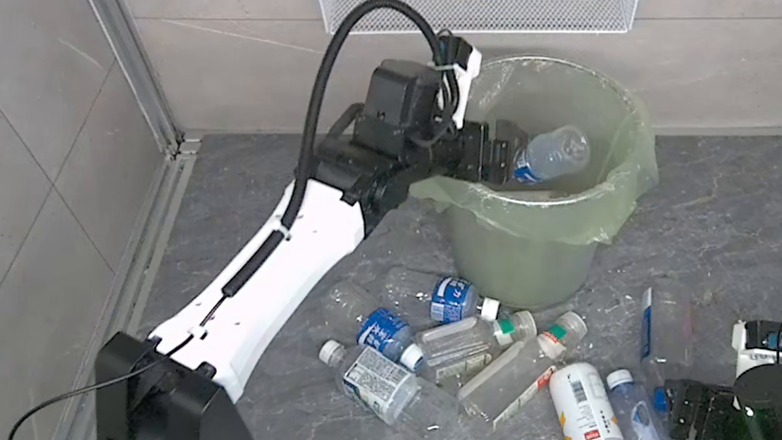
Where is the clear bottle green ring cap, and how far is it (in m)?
(450, 353), 0.902 m
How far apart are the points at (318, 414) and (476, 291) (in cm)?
26.9
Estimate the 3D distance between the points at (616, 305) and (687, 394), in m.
0.29
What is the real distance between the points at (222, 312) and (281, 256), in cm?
6.2
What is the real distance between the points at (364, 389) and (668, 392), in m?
0.37
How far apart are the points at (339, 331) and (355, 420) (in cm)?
12.4
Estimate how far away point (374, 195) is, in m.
0.58
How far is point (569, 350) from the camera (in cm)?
96.5
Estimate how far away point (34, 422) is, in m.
0.90
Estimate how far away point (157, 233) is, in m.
1.12
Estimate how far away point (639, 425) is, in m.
0.91
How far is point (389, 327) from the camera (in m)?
0.92
